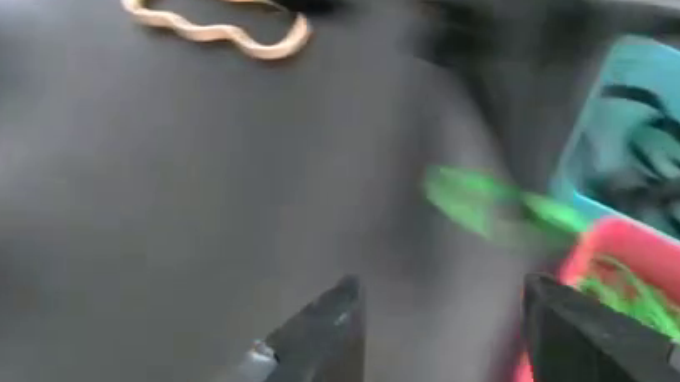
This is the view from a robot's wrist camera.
* **sensor-to-point at column 352, row 321 distance:** 3 inches.
* **distance the point at column 205, row 95 to the point at column 142, row 307:** 6 inches.
* **the point at column 222, row 299 distance from lens:** 15 inches.
* **d(the point at column 235, row 224, the point at column 157, row 107):** 4 inches.
* **estimated depth of the point at column 417, row 110:** 16 inches.
